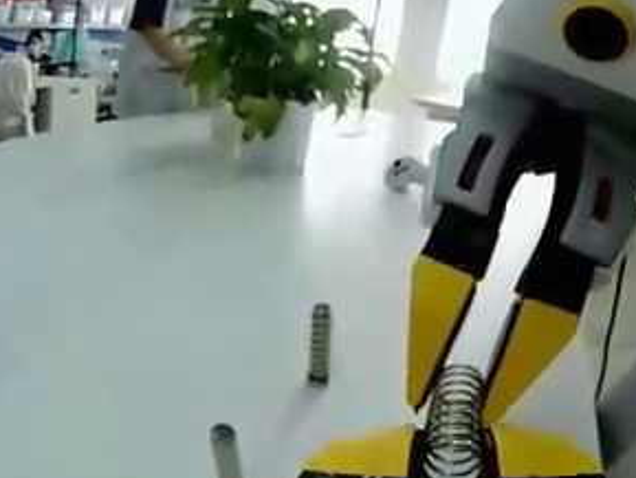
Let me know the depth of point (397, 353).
Approximately 0.347 m.
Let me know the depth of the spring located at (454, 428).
Approximately 0.115 m.
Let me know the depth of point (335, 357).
Approximately 0.339 m.
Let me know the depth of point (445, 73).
Approximately 4.814 m.
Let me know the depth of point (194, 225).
Approximately 0.566 m.
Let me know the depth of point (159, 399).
Approximately 0.280 m.
